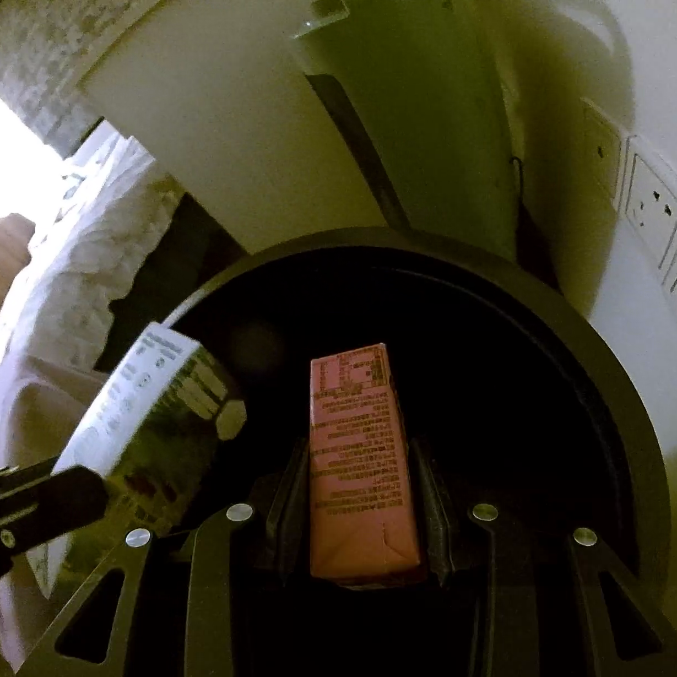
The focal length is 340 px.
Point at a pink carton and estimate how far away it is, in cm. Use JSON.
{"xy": [360, 458], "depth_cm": 10.2}
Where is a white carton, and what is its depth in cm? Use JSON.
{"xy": [156, 419], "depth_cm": 10.9}
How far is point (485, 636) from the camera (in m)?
0.044
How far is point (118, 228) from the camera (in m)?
0.609
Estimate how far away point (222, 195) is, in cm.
53.6
